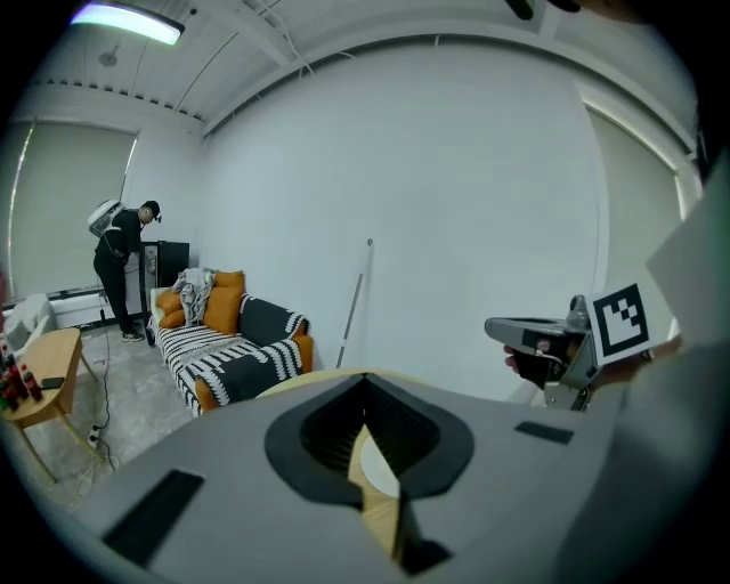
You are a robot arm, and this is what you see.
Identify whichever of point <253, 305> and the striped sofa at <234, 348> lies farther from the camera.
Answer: Point <253, 305>
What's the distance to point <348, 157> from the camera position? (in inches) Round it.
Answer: 32 in
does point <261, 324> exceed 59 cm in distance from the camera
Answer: Yes
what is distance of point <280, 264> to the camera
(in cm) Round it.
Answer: 109 cm
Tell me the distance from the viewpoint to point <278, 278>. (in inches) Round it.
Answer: 44 in
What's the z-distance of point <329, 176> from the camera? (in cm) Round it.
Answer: 88 cm
